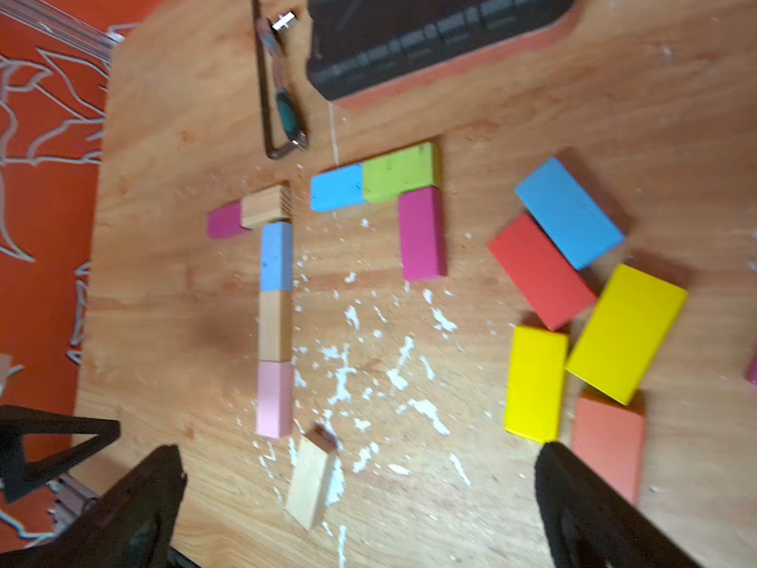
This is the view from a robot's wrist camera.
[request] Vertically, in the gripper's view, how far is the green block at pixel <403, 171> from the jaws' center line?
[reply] 1.2 centimetres up
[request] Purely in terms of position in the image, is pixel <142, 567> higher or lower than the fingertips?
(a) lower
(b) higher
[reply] (a) lower
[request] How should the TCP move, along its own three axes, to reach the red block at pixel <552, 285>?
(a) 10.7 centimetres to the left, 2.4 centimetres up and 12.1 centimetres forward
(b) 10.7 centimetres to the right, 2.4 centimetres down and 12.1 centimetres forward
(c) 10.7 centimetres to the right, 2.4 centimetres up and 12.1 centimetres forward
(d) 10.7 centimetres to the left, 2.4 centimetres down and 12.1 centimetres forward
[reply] (b) 10.7 centimetres to the right, 2.4 centimetres down and 12.1 centimetres forward
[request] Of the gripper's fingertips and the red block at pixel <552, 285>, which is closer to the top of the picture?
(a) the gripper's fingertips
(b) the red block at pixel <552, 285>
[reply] (b) the red block at pixel <552, 285>
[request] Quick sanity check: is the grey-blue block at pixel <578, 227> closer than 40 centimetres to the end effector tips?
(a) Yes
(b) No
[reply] (a) Yes
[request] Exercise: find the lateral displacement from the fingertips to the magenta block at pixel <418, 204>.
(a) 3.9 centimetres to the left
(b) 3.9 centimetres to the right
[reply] (b) 3.9 centimetres to the right
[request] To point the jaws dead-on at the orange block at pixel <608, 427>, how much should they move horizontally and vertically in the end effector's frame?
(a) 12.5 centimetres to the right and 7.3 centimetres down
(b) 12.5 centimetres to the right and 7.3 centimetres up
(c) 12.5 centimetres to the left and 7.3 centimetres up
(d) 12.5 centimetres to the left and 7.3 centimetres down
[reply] (a) 12.5 centimetres to the right and 7.3 centimetres down
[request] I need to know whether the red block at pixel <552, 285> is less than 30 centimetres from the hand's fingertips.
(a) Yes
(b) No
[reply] (a) Yes
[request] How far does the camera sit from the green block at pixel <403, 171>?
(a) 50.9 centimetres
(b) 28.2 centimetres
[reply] (b) 28.2 centimetres
